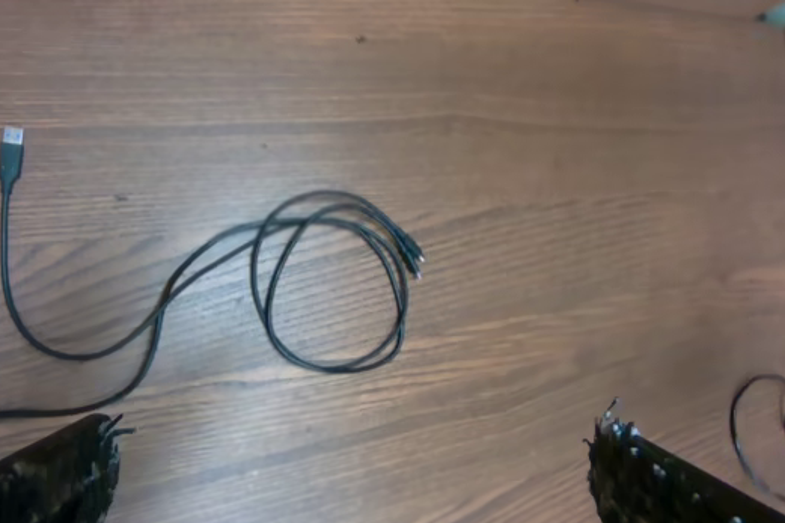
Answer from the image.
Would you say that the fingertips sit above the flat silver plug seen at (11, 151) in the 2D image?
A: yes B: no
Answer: B: no
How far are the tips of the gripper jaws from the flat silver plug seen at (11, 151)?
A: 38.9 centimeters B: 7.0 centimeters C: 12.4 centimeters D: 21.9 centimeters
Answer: A: 38.9 centimeters
